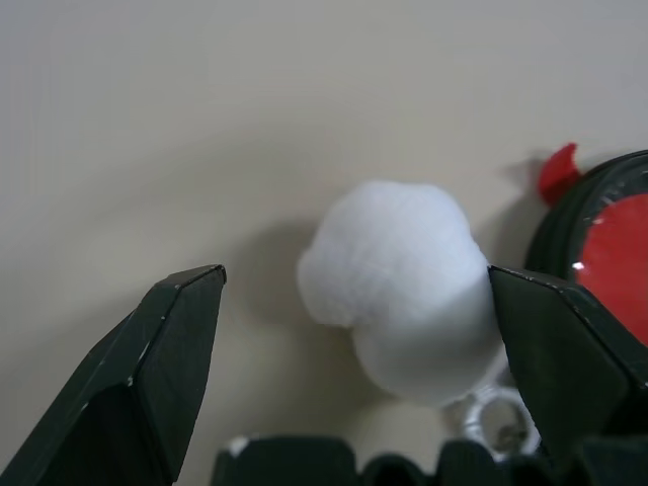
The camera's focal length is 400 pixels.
In this picture, how far from the camera is the white fluffy pompom (millimeters)? Return JSON. Answer: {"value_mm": 92}
What would you say the width of the white fluffy pompom is (millimeters)? Return JSON. Answer: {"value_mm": 55}
